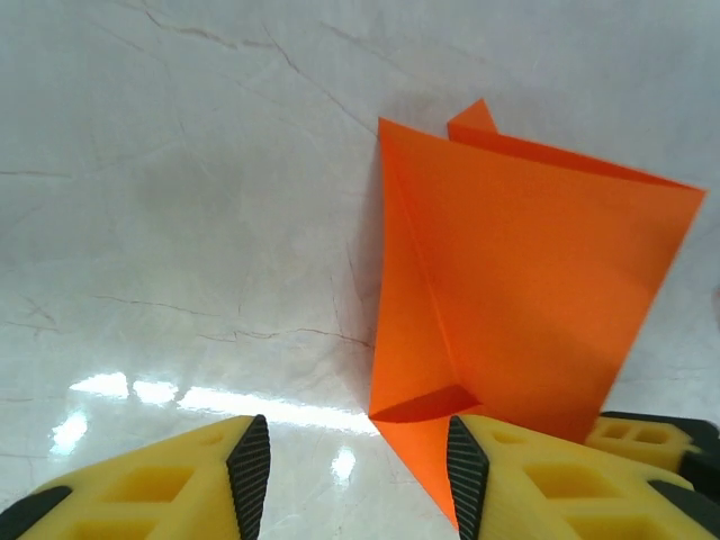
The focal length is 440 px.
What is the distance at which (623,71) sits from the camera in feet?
0.594

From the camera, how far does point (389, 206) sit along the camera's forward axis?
6.13 inches

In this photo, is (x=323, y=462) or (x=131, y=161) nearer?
(x=131, y=161)

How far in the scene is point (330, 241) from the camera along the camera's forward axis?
0.151 meters

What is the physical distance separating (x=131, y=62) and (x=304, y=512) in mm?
162

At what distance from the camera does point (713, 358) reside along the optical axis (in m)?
0.235

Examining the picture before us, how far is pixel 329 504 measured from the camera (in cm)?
16.9

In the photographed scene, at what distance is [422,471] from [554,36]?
0.173 m

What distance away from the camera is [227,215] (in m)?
0.138

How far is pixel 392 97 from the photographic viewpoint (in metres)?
0.150

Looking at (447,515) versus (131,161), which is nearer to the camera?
(131,161)

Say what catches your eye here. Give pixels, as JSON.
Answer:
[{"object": "paper plane", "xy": [529, 282]}]

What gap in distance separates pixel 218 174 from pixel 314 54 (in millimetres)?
49

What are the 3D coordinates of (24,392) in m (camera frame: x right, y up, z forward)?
(-0.096, -0.035, 0.127)

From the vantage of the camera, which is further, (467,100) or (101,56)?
(467,100)

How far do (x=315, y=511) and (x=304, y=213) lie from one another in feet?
0.369

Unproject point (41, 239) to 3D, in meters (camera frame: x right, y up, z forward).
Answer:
(-0.087, 0.009, 0.122)

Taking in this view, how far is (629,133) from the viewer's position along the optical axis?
0.616 feet
